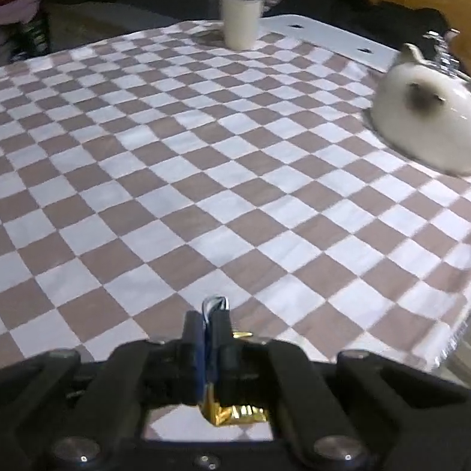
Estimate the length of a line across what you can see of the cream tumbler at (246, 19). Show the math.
True size ≈ 6.6 cm
Endpoints: (221, 19), (260, 19)
Size in the image = 260 − 221 = 39 px
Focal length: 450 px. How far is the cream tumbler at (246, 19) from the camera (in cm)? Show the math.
Depth = focal length × true size / size in the image = 450 × 6.6 / 39 = 76.2 cm
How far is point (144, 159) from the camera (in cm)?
46.0
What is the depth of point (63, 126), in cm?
50.6
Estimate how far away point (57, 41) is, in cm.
209.0
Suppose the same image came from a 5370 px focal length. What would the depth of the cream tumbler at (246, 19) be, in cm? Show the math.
Depth = focal length × true size / size in the image = 5370 × 6.6 / 39 = 908.8 cm
